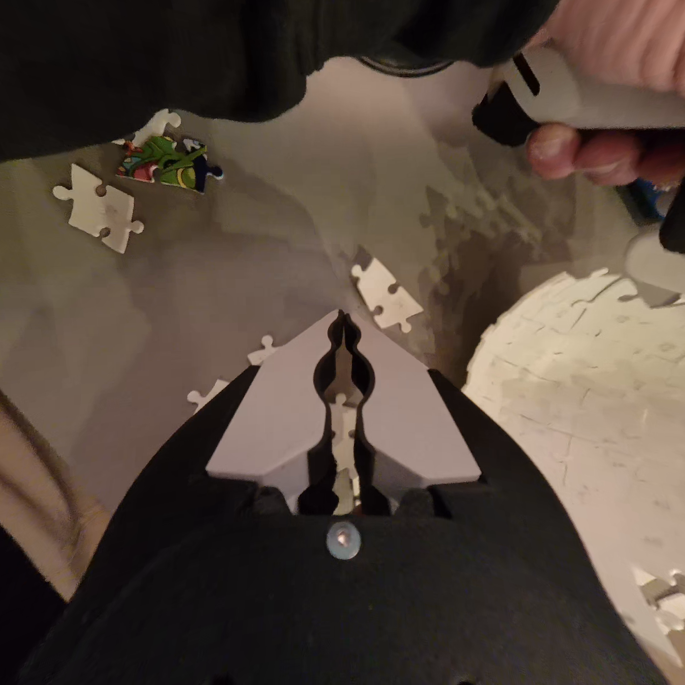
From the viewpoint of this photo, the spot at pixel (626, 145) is 0.107 meters away.
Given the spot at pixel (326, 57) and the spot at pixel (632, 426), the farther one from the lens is the spot at pixel (632, 426).
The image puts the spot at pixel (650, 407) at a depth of 0.140 meters.
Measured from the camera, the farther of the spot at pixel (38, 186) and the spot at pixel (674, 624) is the spot at pixel (674, 624).
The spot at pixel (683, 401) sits 0.133 meters from the camera.
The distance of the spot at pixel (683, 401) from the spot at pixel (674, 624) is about 0.171 meters.
